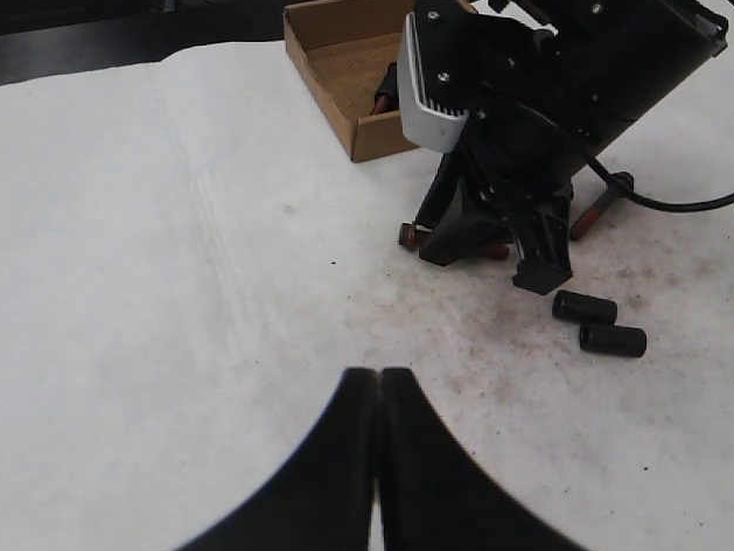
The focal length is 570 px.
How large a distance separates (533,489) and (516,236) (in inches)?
5.14

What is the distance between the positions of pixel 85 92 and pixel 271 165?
16.2cm

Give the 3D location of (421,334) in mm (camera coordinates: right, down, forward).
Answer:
(33, 35, 346)

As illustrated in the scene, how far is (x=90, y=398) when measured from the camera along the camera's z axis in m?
0.30

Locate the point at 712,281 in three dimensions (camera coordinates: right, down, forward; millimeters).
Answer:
(232, 4, 392)

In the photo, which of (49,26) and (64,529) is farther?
(49,26)

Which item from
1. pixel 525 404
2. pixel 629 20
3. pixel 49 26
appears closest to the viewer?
pixel 629 20

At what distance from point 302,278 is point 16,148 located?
0.23 meters

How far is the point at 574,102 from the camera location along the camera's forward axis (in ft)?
0.84

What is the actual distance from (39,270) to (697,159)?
1.594 ft

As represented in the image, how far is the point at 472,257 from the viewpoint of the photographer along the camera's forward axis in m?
0.38

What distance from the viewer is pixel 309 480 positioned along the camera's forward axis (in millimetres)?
77

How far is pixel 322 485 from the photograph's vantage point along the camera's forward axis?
7.6 centimetres

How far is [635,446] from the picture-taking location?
12.54 inches

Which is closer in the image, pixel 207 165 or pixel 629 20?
pixel 629 20

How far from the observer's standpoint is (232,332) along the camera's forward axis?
334mm

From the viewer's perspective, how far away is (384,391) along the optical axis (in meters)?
0.10

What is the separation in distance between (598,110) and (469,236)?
0.339ft

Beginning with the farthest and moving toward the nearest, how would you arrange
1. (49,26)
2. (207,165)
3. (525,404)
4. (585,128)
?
(49,26) → (207,165) → (525,404) → (585,128)

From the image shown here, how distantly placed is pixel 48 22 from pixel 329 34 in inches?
52.11

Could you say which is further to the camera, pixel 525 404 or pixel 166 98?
pixel 166 98

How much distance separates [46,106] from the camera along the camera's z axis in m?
0.43

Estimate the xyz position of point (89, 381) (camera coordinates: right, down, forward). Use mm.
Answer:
(-147, 56, 310)
